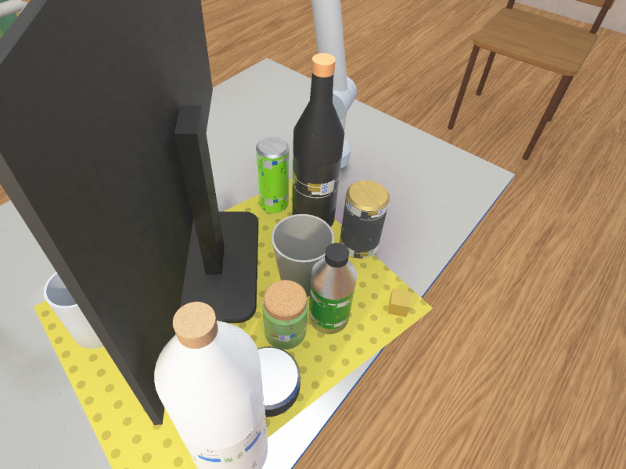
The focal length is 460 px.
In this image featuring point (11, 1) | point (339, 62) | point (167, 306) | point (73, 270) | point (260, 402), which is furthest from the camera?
point (339, 62)

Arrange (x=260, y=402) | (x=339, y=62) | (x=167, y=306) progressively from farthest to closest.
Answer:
(x=339, y=62) > (x=167, y=306) > (x=260, y=402)

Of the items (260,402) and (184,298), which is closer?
(260,402)

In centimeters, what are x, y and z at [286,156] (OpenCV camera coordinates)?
(-4.2, -12.5, 74.2)

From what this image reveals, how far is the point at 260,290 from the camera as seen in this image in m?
0.720

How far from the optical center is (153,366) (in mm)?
428

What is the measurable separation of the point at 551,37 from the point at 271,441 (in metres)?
2.093

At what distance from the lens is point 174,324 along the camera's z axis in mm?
329

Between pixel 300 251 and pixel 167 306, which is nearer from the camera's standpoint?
pixel 167 306

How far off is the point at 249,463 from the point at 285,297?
199mm

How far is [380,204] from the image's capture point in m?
0.683

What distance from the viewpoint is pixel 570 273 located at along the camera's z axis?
1738 mm

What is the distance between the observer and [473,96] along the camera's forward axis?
249.8cm

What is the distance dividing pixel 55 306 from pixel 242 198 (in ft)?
1.226

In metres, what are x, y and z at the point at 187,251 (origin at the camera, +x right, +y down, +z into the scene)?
(-0.160, 0.021, 0.590)

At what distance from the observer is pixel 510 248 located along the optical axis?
180.5cm

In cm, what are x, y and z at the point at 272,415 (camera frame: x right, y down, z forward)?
(-5.1, 23.0, 58.8)

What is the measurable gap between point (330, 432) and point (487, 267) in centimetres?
85.8

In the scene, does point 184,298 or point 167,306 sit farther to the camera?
point 184,298

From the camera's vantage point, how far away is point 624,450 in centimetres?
132.9

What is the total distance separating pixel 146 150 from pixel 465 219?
23.79 inches

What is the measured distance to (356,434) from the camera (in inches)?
52.17

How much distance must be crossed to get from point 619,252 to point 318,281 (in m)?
1.707
